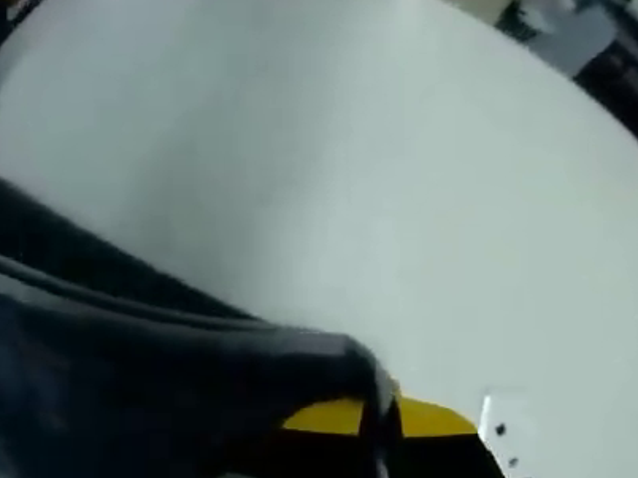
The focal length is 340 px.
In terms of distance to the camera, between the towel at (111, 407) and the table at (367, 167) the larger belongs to the table.
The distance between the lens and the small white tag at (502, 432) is 7.4 in.
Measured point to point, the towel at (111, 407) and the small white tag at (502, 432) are 10.1 in apart.
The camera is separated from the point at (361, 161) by 9.1 in.
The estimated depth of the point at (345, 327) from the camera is 7.6 in.
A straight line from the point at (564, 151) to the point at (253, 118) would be 13.1 in long.
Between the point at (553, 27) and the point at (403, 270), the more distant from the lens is the point at (553, 27).
